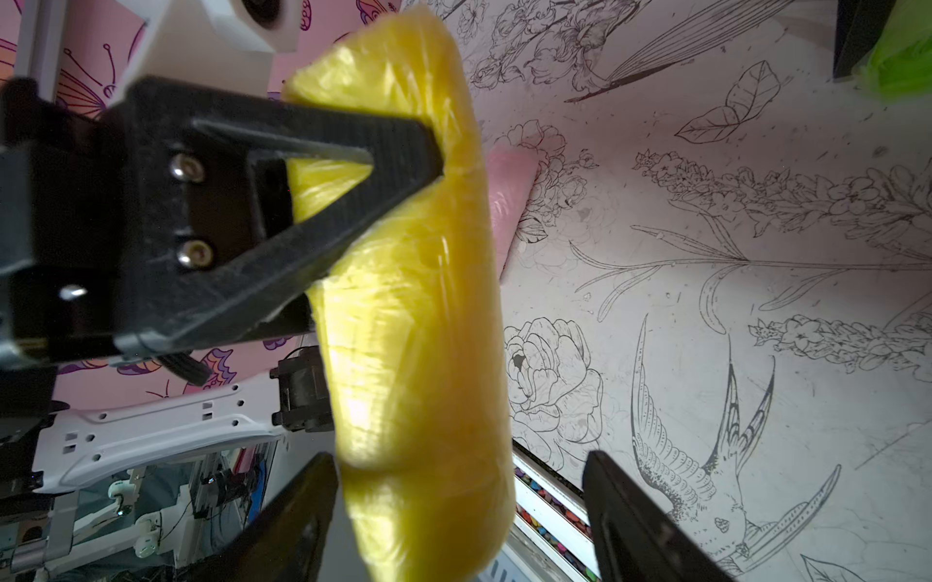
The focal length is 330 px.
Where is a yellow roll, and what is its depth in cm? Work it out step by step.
Pixel: (413, 301)
Edge pixels: (312, 308), (499, 287)
Size in pixels = √((499 - 312)² + (308 - 287)²) = 188 px
Actual size ≈ 5.3 cm
Distance = focal length · actual size / size in pixels = 330 · 5.3 / 188 = 9.3 cm
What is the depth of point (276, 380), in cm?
37.1
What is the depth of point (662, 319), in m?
0.265
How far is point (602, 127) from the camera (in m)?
0.315
